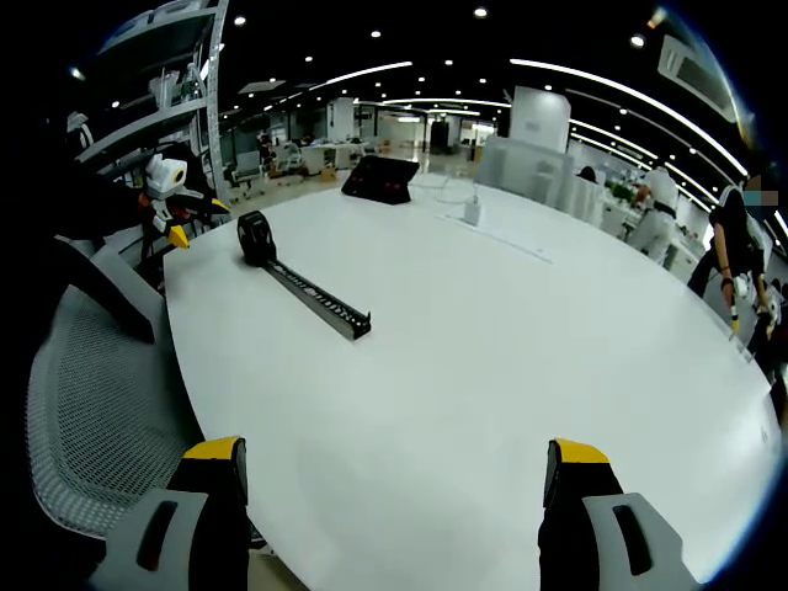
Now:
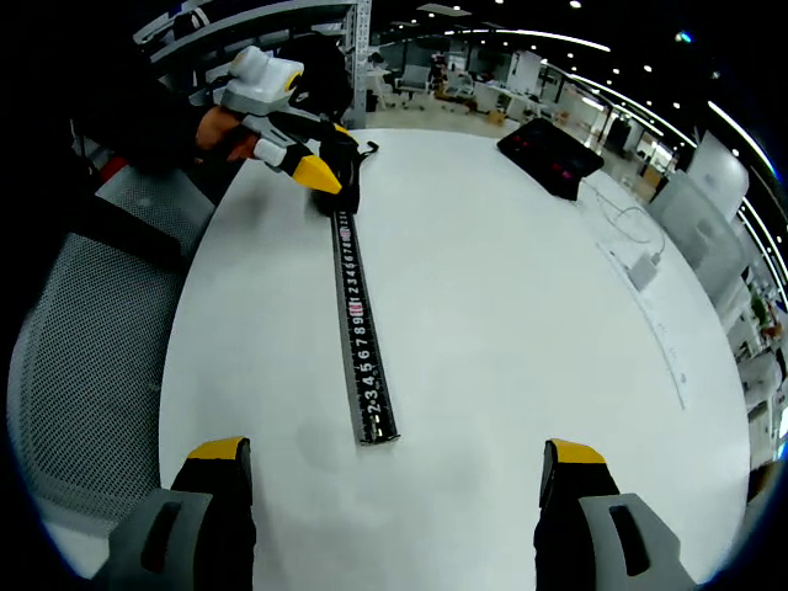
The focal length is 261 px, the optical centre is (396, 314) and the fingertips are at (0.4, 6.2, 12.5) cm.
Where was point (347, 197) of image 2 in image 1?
[262, 250]
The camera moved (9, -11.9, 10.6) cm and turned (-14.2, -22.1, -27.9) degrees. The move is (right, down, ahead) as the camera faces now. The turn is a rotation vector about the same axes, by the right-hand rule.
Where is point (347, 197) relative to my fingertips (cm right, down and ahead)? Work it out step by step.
In image 1: (262, 250)
Lens distortion: too large to triangulate
Estimated depth ≈ 27.6 cm
Right of the camera ≈ -5.6 cm
Down from the camera ≈ -13.5 cm
Offset = (right, down, depth) - fingertips = (-5.6, -13.5, 27.6) - (0.4, 6.2, 12.5) = (-6.0, -19.7, 15.1) cm
Between the fingers? no
